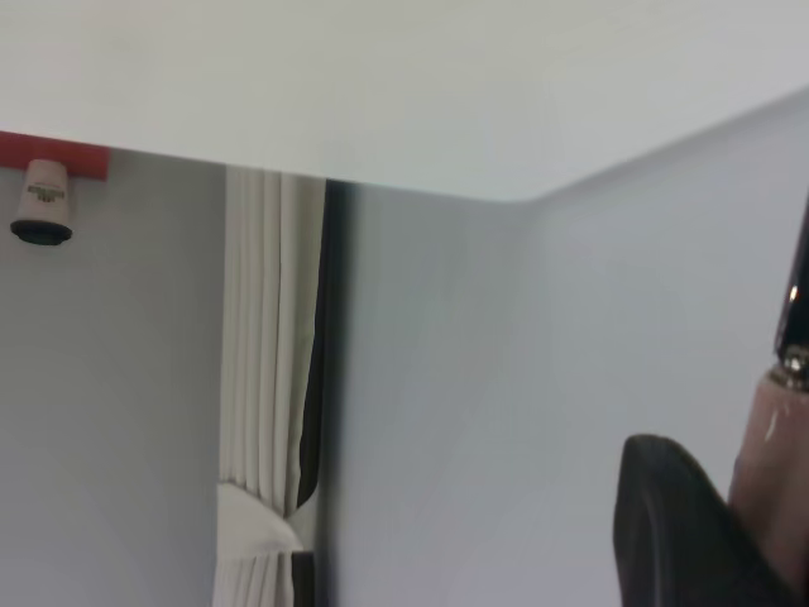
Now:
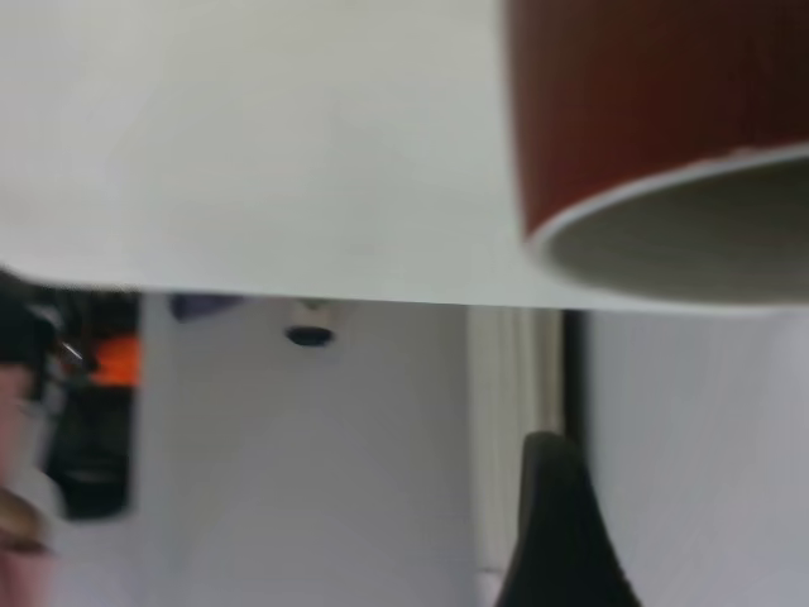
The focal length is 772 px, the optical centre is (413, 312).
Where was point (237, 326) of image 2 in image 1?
out of view
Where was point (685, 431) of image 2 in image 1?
[449, 319]
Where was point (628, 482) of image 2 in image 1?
[391, 374]
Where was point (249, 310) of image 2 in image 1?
out of view
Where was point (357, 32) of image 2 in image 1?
out of view
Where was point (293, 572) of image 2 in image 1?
[22, 488]
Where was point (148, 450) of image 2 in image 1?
out of view
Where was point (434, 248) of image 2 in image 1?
[216, 58]
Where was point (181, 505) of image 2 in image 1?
out of view
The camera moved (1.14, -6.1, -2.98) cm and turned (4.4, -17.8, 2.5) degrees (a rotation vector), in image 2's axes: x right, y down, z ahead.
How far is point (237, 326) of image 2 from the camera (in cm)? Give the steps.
Same point in image 1: out of view, so can't triangulate
Depth by eye ≈ 139.5 cm
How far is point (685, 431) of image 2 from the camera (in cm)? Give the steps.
Same point in image 1: (449, 319)
Lens distortion: small
With the camera's turn undone = (449, 319) rotated by (-4.4, 17.8, -2.5) degrees = (704, 374)
Disparity in y = 374 - 431 = -57 px
Pixels from centre = 374 - 312 = 62 px
Depth = (focal length · move down - pixels from centre · move ahead) / disparity = (772 · (-6.1) - 62 · (-2.98)) / (-57) = (-4709.2 - (-184.76)) / (-57) = -4524.44 / (-57) = 79.4 cm
